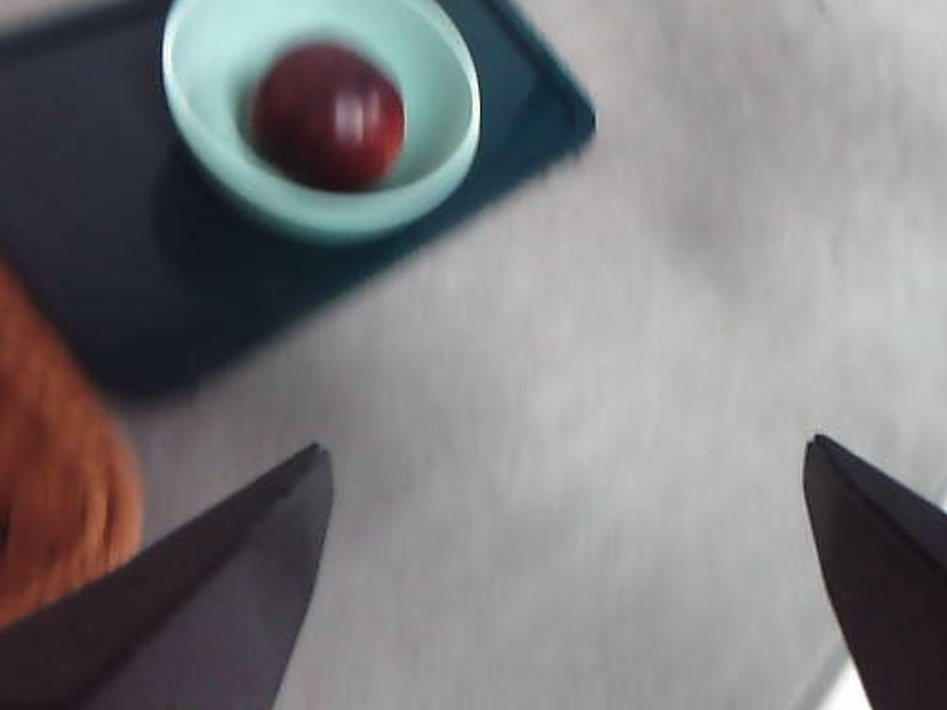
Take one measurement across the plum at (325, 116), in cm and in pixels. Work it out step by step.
Physical size ≈ 6.1 cm
Edge pixels: (265, 75), (395, 165)
Apparent size = √((395 − 265)² + (165 − 75)²) = 158 px
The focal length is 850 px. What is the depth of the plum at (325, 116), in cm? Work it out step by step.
Depth = focal length × physical size ÷ apparent size = 850 × 6.1 ÷ 158 = 32.8 cm
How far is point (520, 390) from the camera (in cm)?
37.8
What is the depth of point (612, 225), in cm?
43.8
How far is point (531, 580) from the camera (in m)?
0.345
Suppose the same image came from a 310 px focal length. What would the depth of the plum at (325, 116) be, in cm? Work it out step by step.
Depth = focal length × physical size ÷ apparent size = 310 × 6.1 ÷ 158 = 12.0 cm
